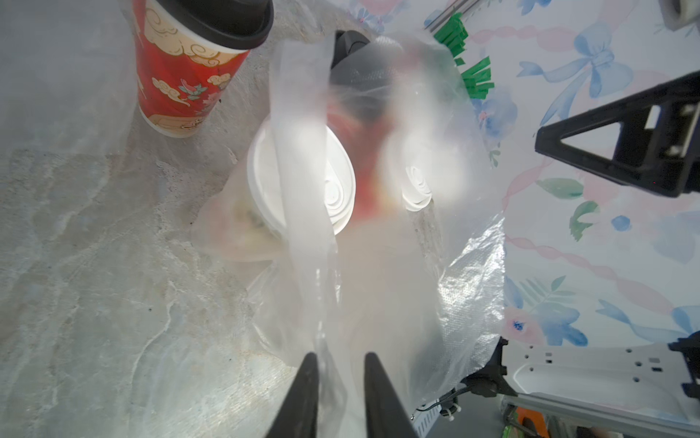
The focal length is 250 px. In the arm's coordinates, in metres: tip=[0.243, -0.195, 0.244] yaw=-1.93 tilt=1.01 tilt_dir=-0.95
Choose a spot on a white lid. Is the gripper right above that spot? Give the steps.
White lid: pixel (263, 174)
Going straight down, the gripper lands at: (202, 328)
Offset right in the image: about -0.017 m, after correcting for the viewing angle (in raw pixels, the point is right of the landing spot)
Offset up in the image: about 0.095 m
Image right, in the arm's axes = (cos(yaw), sin(yaw)) = (cos(-1.93), sin(-1.93)) = (-0.352, -0.936)
Image up, in the arm's axes = (-sin(yaw), cos(yaw)) = (0.936, -0.352)
Move = offset right * image right + offset up * image up = -0.017 * (-0.352, -0.936) + 0.095 * (0.936, -0.352) = (0.095, -0.018) m
New position = tip + move = (0.243, -0.195) + (0.095, -0.018) = (0.338, -0.213) m
Distance to move = sqrt(0.095^2 + (-0.018)^2) = 0.097 m
Lined up (within 0.02 m)? 0.097 >= 0.02, so no
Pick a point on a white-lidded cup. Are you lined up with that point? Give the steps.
White-lidded cup: pixel (251, 225)
Going straight down, the gripper lands at: (202, 328)
Offset right in the image: about -0.009 m, after correcting for the viewing angle (in raw pixels, the point is right of the landing spot)
Offset up in the image: about 0.072 m
Image right, in the arm's axes = (cos(yaw), sin(yaw)) = (cos(-1.93), sin(-1.93)) = (-0.352, -0.936)
Image up, in the arm's axes = (-sin(yaw), cos(yaw)) = (0.936, -0.352)
Move = offset right * image right + offset up * image up = -0.009 * (-0.352, -0.936) + 0.072 * (0.936, -0.352) = (0.071, -0.017) m
New position = tip + move = (0.243, -0.195) + (0.071, -0.017) = (0.314, -0.212) m
Distance to move = sqrt(0.071^2 + (-0.017)^2) = 0.073 m
Lined up (within 0.02 m)? 0.073 >= 0.02, so no
